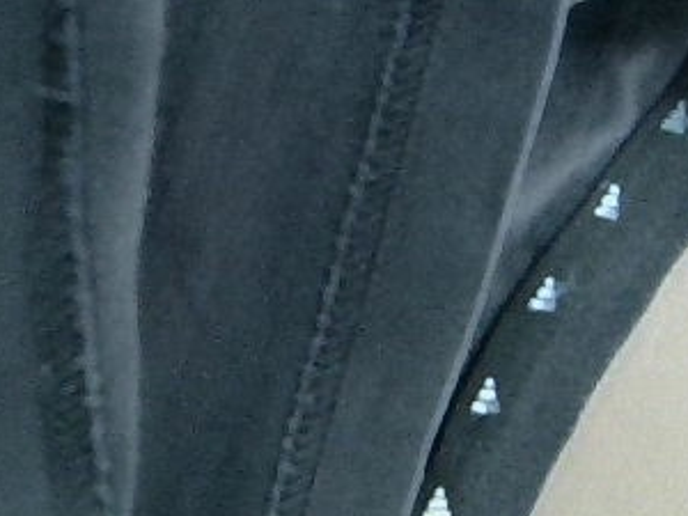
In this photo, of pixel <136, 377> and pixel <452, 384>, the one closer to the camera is pixel <136, 377>.
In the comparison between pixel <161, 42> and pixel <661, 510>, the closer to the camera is pixel <161, 42>.
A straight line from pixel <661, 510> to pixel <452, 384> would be 7 centimetres long.
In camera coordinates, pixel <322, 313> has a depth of 16 centimetres.
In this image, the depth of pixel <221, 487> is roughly 16 centimetres.
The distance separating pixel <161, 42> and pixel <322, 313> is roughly 5 centimetres.
